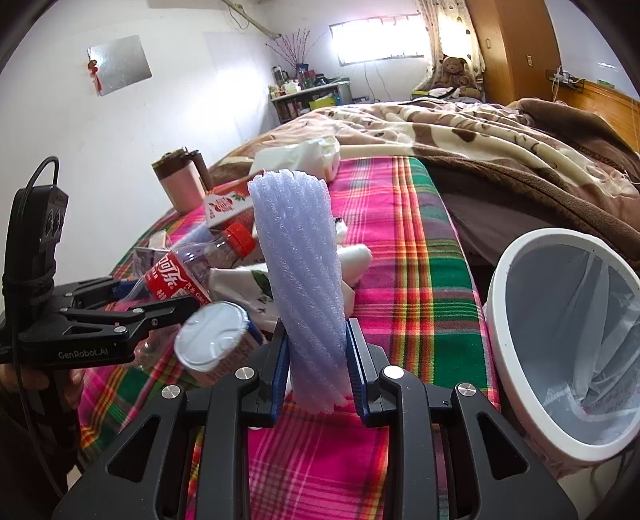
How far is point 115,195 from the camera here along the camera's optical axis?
0.943 metres

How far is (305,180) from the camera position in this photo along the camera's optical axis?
10.1 cm

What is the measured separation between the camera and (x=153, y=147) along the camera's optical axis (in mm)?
1104

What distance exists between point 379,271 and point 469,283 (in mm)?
80

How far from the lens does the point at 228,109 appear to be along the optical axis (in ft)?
5.212

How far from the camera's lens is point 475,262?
437 mm

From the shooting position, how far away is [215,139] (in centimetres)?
154.4

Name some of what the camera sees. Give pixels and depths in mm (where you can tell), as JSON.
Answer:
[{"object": "pale purple foam tube", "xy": [300, 288], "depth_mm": 97}, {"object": "white bin", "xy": [515, 320]}, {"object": "table", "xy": [399, 255], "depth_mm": 213}]

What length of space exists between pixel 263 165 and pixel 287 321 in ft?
1.123

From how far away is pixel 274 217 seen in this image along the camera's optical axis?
0.314 ft

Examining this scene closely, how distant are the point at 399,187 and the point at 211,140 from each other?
166.9 cm

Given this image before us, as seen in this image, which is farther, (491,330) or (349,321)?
(491,330)

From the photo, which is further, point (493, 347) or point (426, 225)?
point (426, 225)

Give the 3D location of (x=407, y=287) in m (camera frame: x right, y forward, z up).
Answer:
(0.074, 0.186, -0.017)

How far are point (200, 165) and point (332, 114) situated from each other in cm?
110.2

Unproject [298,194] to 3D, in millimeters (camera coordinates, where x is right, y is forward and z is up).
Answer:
(-6, 98, 29)

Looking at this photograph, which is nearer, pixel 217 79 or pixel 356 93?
pixel 217 79

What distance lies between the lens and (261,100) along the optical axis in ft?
6.290
